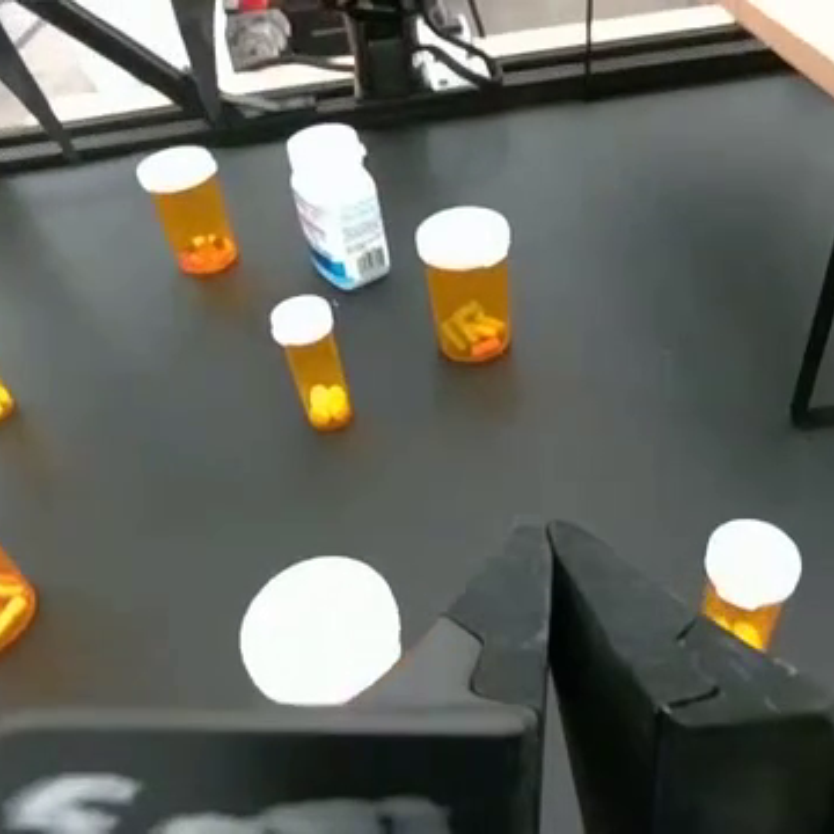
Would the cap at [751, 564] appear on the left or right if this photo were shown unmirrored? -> right
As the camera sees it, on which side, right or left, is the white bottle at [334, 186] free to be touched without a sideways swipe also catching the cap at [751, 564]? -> left
